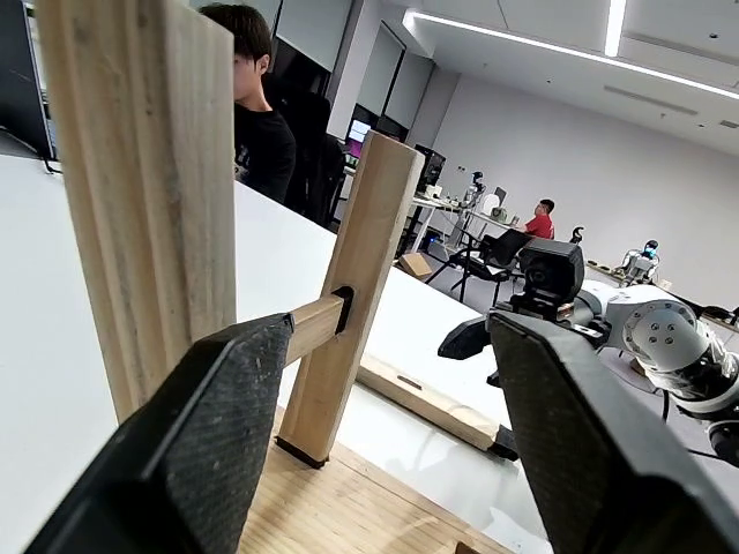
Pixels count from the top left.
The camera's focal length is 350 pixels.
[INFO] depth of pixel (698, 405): 31.7 cm
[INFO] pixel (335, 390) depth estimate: 22.4 cm
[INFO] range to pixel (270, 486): 20.8 cm
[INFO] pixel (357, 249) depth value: 19.4 cm
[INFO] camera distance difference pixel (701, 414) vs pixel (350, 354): 10.5 cm
